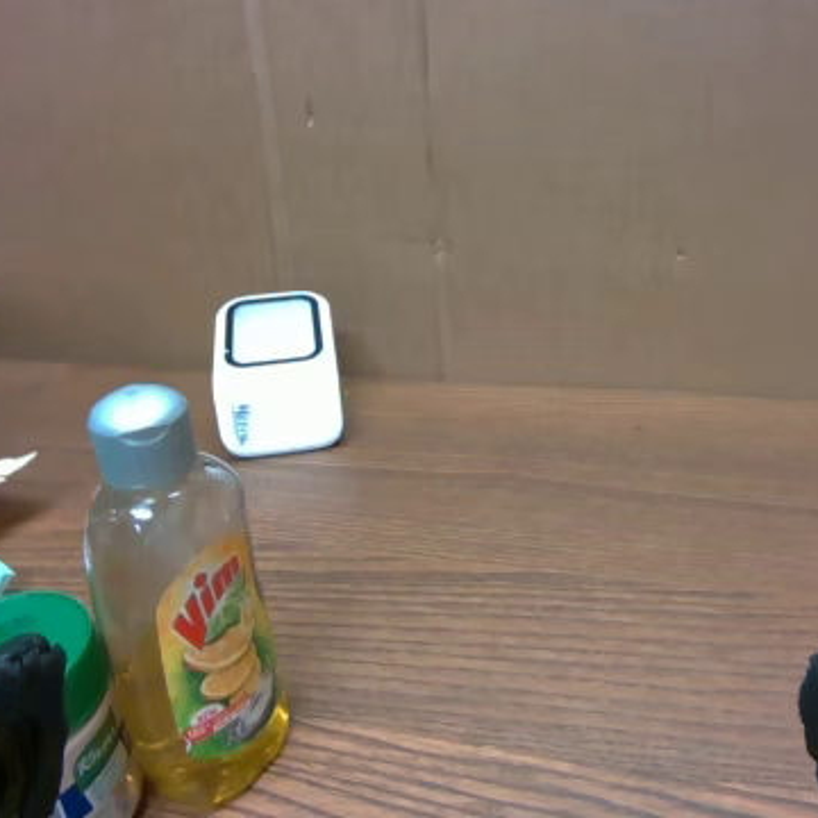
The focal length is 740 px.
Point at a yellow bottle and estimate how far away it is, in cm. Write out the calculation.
Location: (178, 605)
Edge pixels: (97, 612), (254, 578)
Size in the image = sqrt((254 - 97)^2 + (612 - 578)^2) = 161 px
True size: about 5.4 cm
Depth = focal length * true size / size in the image = 740 * 5.4 / 161 = 24.8 cm
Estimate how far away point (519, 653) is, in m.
0.354
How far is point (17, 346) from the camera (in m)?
0.778
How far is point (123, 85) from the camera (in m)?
0.618
